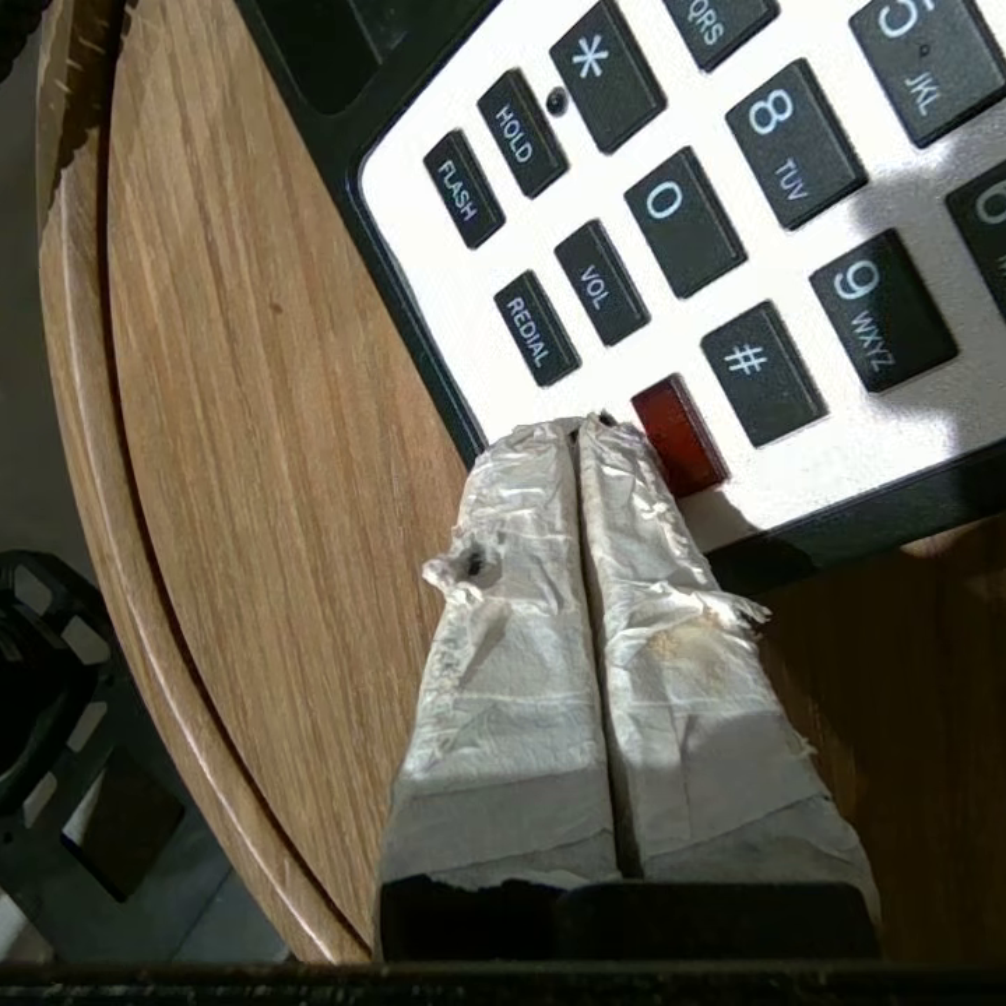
Question: What would the keys measure tip to tip?
Answer: 1.5 centimeters

Question: Measure the keys to the red button, straight line.
Answer: 3.2 centimeters

